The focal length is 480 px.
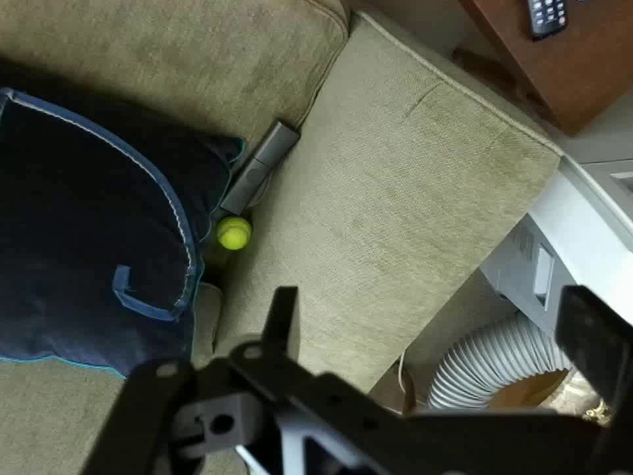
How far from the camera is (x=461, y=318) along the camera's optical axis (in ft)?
4.072

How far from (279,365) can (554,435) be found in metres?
0.058

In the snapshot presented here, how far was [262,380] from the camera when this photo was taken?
10.5 cm

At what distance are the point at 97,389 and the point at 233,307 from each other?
258 mm

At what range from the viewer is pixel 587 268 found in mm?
622

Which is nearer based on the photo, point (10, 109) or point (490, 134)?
point (490, 134)

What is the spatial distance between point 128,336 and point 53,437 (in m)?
0.291

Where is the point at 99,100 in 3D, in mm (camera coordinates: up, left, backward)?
(202, 320, -731)

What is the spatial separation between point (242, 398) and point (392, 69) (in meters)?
0.622

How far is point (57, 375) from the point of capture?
0.806 metres

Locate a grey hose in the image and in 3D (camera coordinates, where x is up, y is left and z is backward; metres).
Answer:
(494, 363), at (-0.268, -0.380, -1.010)

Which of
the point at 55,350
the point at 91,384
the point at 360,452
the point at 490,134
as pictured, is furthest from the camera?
the point at 91,384

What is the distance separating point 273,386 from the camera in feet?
0.333

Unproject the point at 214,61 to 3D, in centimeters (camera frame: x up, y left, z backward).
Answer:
(27.8, 15.9, -77.0)

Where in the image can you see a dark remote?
(548, 14)

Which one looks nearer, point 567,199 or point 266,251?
point 567,199

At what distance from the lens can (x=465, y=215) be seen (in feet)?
2.008

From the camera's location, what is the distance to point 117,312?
635 millimetres

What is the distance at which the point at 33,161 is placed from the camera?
642 millimetres
